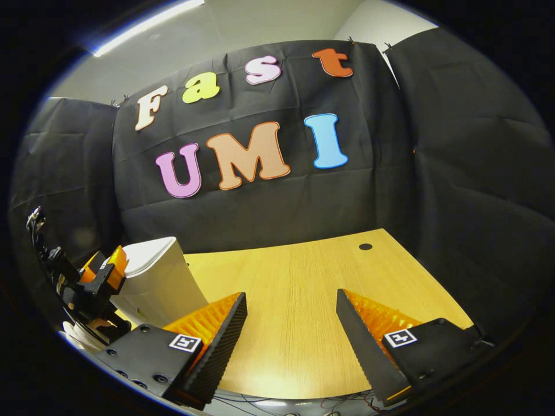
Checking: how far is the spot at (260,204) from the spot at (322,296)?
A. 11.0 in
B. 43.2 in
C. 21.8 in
C
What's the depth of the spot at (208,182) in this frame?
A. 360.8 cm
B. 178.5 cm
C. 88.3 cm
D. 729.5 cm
C
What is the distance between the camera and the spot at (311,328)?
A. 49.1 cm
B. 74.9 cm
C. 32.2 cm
C
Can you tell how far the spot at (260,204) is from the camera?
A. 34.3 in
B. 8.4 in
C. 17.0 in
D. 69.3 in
A
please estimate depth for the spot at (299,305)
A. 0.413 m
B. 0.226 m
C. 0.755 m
A
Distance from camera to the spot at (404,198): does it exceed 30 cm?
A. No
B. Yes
B
